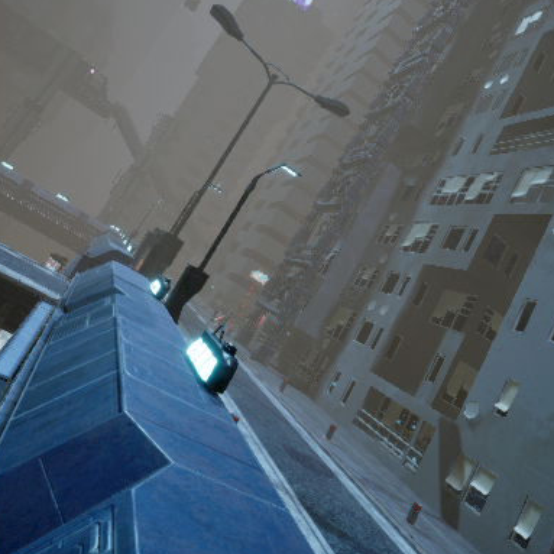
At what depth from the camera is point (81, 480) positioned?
2.96m

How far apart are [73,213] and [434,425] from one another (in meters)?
40.9

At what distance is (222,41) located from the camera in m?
75.4

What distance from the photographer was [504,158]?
22.2 meters

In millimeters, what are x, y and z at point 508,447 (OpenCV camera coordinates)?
(7390, 5326, 15395)

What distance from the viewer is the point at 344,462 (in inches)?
627

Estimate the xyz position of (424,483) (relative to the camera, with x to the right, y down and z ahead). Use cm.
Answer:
(529, 725, 1746)

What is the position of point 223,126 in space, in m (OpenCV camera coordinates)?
(-9.11, -25.93, 76.54)

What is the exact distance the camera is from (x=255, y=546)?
2569 mm

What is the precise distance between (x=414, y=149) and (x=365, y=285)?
10878 millimetres

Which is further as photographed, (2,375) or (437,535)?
(437,535)

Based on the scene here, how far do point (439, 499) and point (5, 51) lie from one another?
6668cm

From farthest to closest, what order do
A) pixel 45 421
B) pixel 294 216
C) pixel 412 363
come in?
pixel 294 216, pixel 412 363, pixel 45 421

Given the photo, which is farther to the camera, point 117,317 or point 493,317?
point 493,317

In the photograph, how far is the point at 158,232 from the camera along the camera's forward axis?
1045 inches

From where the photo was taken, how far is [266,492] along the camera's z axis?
3.36 metres

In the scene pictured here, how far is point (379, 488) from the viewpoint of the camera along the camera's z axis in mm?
15220

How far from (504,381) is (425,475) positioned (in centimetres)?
442

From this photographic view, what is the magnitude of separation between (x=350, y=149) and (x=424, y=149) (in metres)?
5.21

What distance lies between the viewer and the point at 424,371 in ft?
72.7

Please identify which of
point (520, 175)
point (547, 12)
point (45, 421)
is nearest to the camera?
point (45, 421)

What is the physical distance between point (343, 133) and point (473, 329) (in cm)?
3413

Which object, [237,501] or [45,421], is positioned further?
[45,421]
